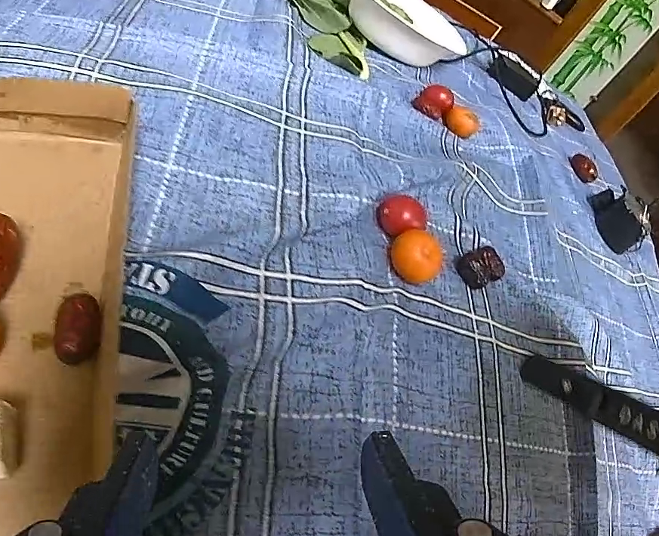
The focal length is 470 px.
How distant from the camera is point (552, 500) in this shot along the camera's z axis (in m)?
0.259

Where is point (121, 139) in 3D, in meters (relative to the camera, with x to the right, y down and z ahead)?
(-0.122, -0.081, 0.253)

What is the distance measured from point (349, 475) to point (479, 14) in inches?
40.78

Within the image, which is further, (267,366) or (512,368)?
(512,368)

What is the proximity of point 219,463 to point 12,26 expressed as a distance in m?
0.344

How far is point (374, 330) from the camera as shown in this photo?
262 millimetres

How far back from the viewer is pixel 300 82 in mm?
362

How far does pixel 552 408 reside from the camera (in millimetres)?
303

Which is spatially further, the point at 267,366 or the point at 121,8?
the point at 121,8

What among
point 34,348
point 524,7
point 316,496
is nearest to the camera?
point 34,348

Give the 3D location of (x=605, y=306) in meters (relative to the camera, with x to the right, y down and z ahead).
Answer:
(0.287, 0.030, 0.417)

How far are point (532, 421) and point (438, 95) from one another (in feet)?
1.013

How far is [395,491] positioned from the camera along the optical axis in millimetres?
88

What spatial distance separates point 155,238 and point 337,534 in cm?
17.6

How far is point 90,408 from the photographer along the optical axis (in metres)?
0.168

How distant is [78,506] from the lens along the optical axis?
0.075 meters

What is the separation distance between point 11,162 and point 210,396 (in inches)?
6.86

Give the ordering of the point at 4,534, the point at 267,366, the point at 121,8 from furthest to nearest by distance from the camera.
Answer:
the point at 121,8
the point at 267,366
the point at 4,534

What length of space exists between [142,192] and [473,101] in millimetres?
405

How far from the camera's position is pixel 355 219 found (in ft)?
1.000

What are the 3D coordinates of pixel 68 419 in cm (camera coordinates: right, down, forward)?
(-10.6, 6.1, 16.1)

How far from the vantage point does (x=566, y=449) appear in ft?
0.945

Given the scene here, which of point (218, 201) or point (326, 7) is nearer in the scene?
point (218, 201)
